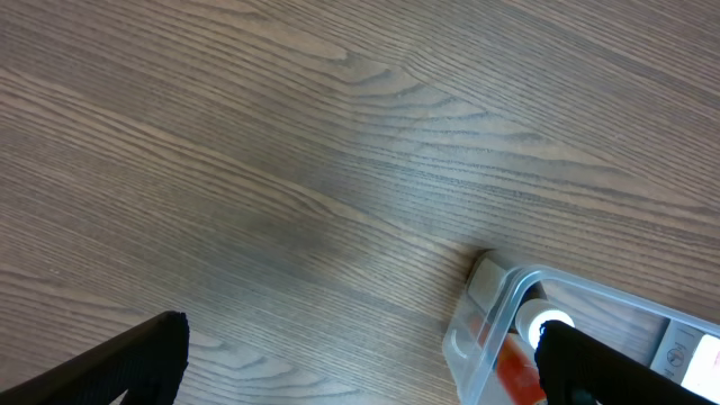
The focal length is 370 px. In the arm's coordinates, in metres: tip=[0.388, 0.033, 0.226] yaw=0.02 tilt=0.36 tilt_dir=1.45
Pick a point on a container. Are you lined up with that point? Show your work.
Container: pixel (623, 320)
Going straight down, the gripper lands at: (346, 216)
Offset right in the image ≈ 0.267 m
Offset up in the image ≈ -0.098 m
Image right, in the arm's axes = (cos(yaw), sin(yaw)) = (cos(0.02), sin(0.02)) = (1.000, 0.020)
Image up, in the arm's axes = (-sin(yaw), cos(yaw)) = (-0.020, 1.000)
Move = offset right × image right + offset up × image up = 0.267 × (1.000, 0.020) + (-0.098) × (-0.020, 1.000) = (0.269, -0.093) m
Goal = tip + move = (0.388, 0.033) + (0.269, -0.093) = (0.657, -0.060) m
Length of the move = √(0.269² + (-0.093)²) = 0.285 m
Lined up (within 0.02 m)? 0.285 ≥ 0.02, so no
